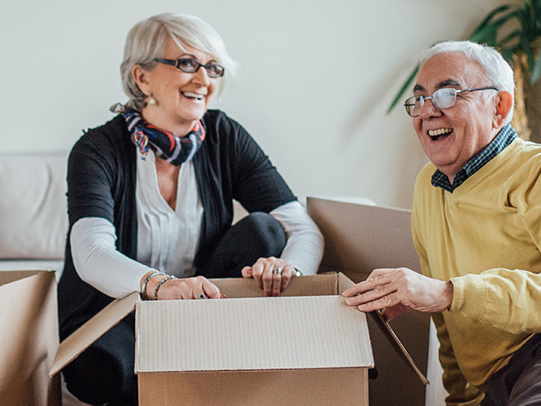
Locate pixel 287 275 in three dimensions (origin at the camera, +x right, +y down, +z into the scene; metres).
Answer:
(0.03, 0.13, 1.24)

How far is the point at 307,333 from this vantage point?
2.97 feet

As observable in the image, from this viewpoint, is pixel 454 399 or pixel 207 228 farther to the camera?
pixel 207 228

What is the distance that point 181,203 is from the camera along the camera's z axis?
62.5 inches

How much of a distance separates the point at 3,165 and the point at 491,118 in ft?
5.25

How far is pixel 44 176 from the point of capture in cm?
220

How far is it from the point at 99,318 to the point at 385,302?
47 cm

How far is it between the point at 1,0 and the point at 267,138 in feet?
3.69

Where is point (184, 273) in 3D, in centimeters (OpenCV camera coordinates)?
(-21, 17, 160)

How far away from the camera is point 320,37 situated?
2782mm

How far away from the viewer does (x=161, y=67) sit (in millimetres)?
1567

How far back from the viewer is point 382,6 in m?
2.86

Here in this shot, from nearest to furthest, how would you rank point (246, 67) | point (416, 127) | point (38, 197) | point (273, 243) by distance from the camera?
point (416, 127)
point (273, 243)
point (38, 197)
point (246, 67)

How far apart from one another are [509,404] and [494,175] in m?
0.38

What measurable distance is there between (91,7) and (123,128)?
3.56ft

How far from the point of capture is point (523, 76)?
279 cm

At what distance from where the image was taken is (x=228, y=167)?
1.67m

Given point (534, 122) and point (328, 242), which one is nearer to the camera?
point (328, 242)

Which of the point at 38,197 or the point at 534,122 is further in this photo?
the point at 534,122

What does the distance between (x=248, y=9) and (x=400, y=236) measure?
1507 millimetres

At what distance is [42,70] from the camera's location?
8.00 ft

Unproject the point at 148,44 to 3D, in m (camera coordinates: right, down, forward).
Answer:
(-0.29, -0.37, 1.58)

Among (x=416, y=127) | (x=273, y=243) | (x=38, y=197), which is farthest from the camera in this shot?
(x=38, y=197)
